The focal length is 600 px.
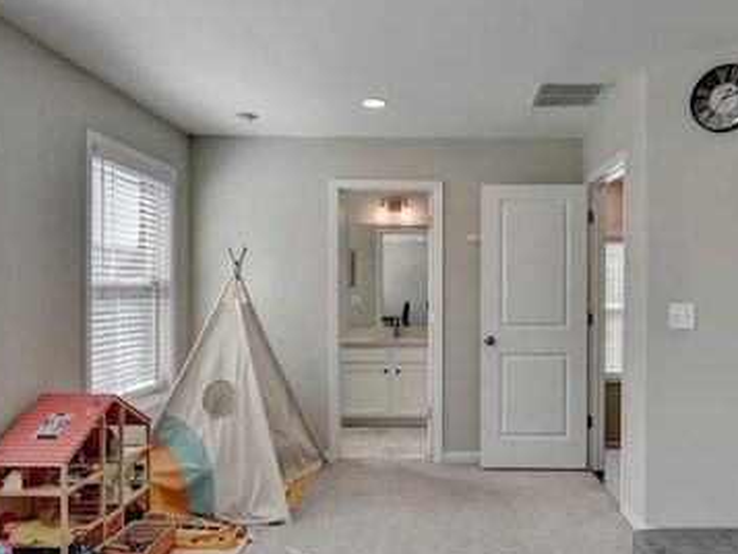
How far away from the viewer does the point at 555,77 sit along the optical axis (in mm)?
3261

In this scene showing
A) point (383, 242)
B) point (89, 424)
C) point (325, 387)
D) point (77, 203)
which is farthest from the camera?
point (383, 242)

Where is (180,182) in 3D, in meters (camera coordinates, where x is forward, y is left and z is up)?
(4.64, 1.36, 0.69)

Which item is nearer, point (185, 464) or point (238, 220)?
point (185, 464)

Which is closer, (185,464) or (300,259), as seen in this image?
(185,464)

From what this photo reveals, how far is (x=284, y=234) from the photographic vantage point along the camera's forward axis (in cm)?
474

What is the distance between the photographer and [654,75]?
2971mm

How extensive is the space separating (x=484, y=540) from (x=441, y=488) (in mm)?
853

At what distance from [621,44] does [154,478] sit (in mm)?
3385

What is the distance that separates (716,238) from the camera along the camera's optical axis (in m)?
2.82

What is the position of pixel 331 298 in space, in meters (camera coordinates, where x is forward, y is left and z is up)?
(4.68, 0.26, -0.17)

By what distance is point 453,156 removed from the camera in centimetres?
462

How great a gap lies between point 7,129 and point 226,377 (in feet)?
5.58

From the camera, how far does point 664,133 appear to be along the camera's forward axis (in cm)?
293

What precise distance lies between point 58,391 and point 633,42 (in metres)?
3.28

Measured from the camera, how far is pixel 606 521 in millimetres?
3251

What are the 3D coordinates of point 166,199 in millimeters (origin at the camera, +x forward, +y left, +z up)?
(4448, 1400, 541)

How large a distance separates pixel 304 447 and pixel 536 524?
5.83 ft

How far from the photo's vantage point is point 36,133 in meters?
3.06

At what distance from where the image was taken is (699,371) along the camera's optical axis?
9.25ft

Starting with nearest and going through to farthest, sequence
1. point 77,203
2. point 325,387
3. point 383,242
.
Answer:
point 77,203
point 325,387
point 383,242

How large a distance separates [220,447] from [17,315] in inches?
50.7
